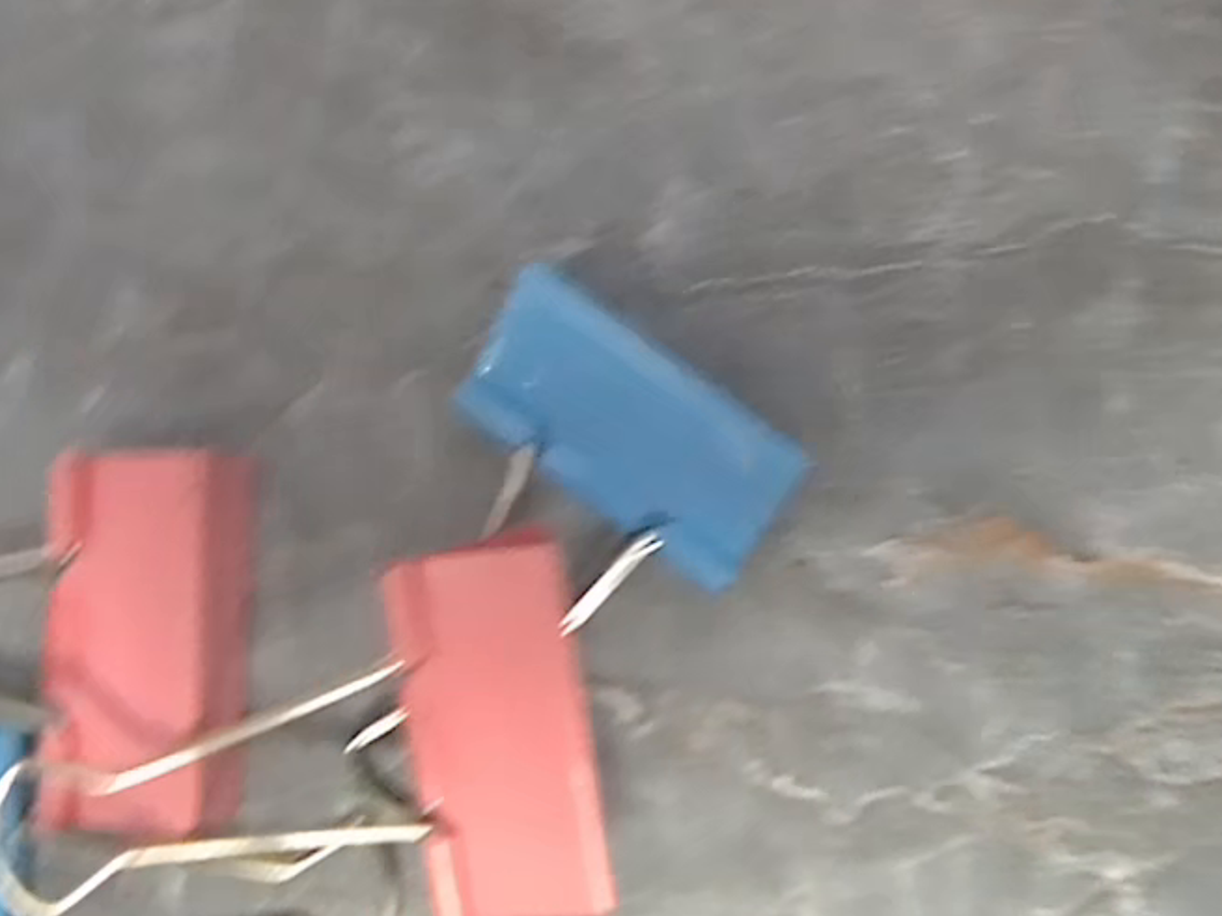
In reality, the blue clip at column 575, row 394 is 3 cm wide.
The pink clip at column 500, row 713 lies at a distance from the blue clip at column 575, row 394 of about 5 cm.
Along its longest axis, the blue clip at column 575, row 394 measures 5 cm.
